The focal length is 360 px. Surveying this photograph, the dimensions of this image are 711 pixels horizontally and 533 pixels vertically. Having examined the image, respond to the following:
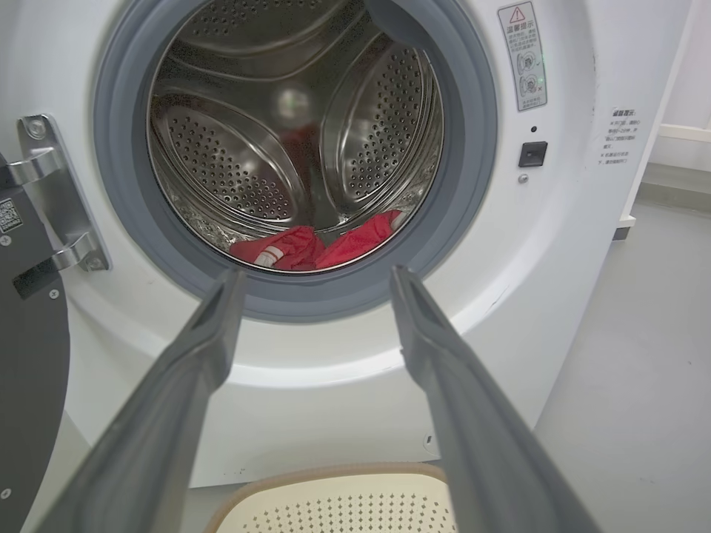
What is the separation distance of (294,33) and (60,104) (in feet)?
1.376

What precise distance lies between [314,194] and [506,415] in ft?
2.311

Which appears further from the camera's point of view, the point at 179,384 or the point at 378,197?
the point at 378,197

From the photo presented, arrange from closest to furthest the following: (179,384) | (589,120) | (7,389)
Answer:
(179,384)
(7,389)
(589,120)

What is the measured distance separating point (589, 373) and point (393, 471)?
1.669ft

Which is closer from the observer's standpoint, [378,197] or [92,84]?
[92,84]

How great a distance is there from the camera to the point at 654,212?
1297 mm

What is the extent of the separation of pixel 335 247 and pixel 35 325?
1.087 ft

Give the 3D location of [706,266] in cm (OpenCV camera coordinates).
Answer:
(93.8, -0.1, 102.3)

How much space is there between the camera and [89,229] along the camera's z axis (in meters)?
0.310

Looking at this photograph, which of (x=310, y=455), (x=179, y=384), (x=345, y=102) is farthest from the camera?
(x=345, y=102)

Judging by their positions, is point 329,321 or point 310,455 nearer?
point 329,321

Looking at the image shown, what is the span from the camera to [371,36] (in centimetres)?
60.0

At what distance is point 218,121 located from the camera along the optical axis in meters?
0.633

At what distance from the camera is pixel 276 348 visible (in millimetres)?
426

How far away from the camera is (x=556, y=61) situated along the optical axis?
30.1cm

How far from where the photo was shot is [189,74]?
0.581m

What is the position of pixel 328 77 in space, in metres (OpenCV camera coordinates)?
(-0.047, -0.328, 0.624)

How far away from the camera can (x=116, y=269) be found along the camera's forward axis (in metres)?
0.341

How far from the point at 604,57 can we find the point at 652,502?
23.62 inches

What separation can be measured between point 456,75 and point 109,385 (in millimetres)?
467

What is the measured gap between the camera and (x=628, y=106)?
31.3 cm

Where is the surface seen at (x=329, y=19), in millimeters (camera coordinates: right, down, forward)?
(-41, -396, 571)
